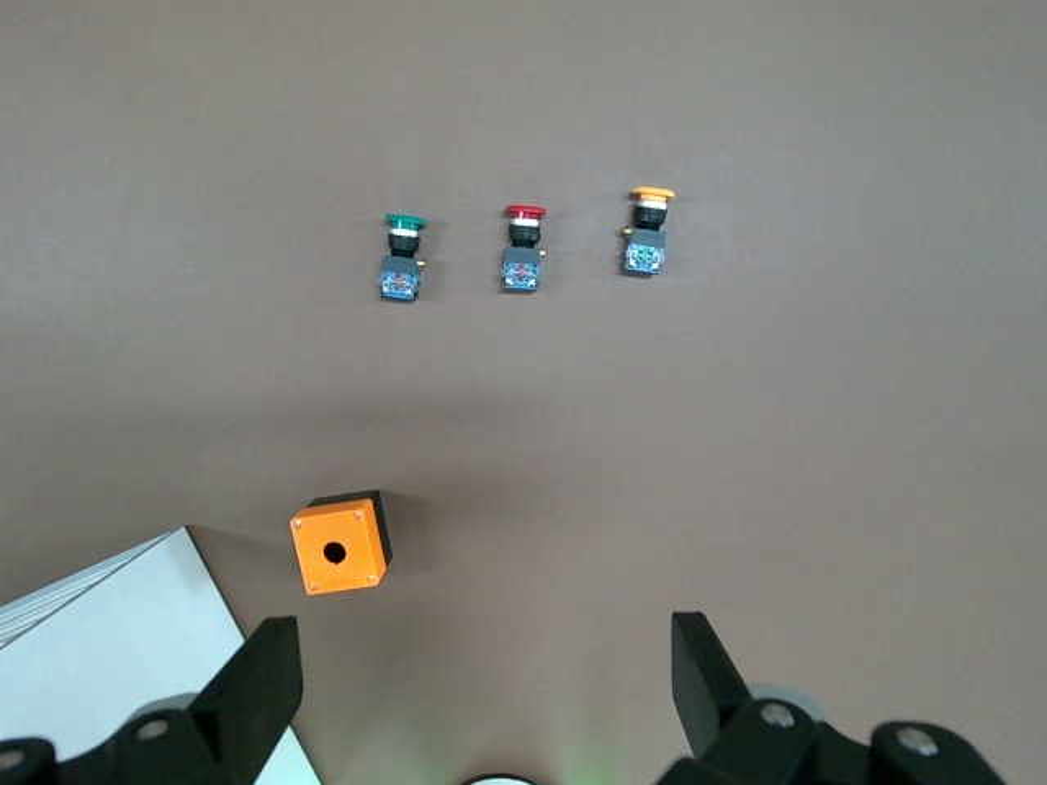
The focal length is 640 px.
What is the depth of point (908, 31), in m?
0.576
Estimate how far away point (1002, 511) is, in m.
0.651
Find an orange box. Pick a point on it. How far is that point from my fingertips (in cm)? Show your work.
Where the fingertips would meet: pixel (485, 625), depth ~ 16.4 cm
Orange box: pixel (339, 532), depth ~ 59.8 cm
Ahead = object depth - fingertip depth = 59.8 - 16.4 = 43.4 cm
Right of the fingertips ~ -16.7 cm
Down from the fingertips ~ 7.0 cm
Straight-line distance = sqrt(ahead**2 + right**2 + down**2) = sqrt(43.4**2 + (-16.7)**2 + 7.0**2) = 47.0 cm
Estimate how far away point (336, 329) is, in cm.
62.9
